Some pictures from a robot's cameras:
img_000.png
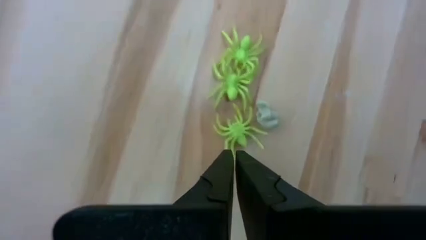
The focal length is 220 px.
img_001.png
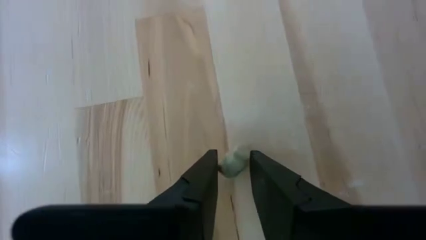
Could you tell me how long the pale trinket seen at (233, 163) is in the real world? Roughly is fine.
20 millimeters
